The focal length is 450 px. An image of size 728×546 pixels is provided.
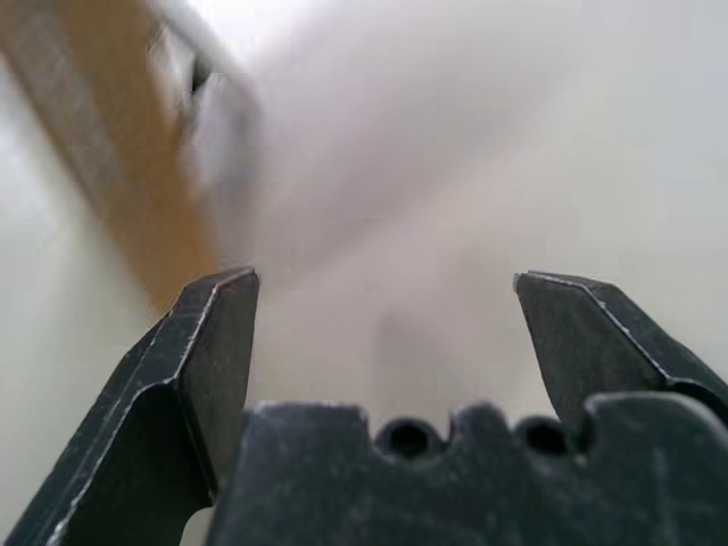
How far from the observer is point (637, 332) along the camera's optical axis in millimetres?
65

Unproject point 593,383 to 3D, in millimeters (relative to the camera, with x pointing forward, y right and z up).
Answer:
(73, 39, -18)

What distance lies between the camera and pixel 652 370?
0.200 feet

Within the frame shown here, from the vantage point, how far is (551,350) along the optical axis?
8.8 centimetres

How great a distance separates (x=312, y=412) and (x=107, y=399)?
0.026 metres

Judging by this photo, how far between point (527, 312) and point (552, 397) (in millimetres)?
20

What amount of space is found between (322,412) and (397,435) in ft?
0.038

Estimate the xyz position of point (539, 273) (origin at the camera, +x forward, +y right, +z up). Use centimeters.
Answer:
(9.6, 3.9, 0.0)

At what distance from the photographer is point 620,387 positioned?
67mm

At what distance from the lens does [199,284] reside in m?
0.077

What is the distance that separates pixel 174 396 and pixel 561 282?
0.068 m

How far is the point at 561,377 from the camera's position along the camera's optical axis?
0.084 metres

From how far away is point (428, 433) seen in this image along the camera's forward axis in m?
0.060

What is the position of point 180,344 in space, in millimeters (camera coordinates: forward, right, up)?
(63, -25, -10)

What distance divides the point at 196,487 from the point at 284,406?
0.022 m

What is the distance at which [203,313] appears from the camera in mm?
69

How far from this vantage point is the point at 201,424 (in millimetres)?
62

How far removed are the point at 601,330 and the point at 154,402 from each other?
0.218 ft
